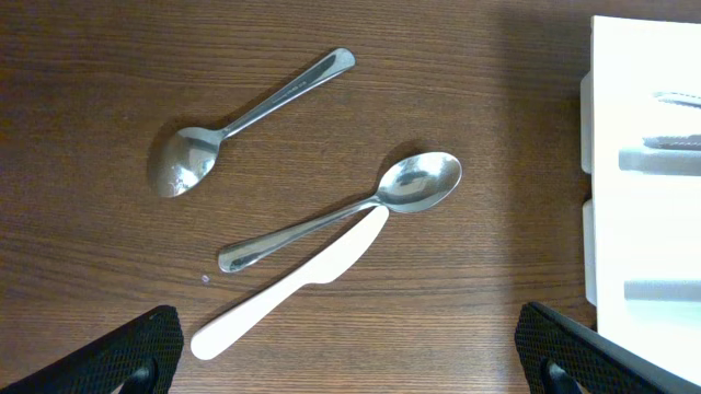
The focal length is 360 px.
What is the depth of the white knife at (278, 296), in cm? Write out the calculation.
True span: about 17.0 cm
Edge pixels: (194, 354), (385, 223)
Apparent span = sqrt((385 - 194)^2 + (354 - 223)^2) = 232 px
Distance from the camera = focal length * true span / apparent span = 360 * 17.0 / 232 = 26.4 cm
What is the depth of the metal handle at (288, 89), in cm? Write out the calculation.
True span: about 11.0 cm
Edge pixels: (233, 121), (352, 53)
Apparent span = sqrt((352 - 233)^2 + (121 - 53)^2) = 137 px
Distance from the camera = focal length * true span / apparent span = 360 * 11.0 / 137 = 28.9 cm
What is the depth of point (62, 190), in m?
0.265
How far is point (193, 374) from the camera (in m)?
0.256
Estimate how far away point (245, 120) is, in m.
0.277
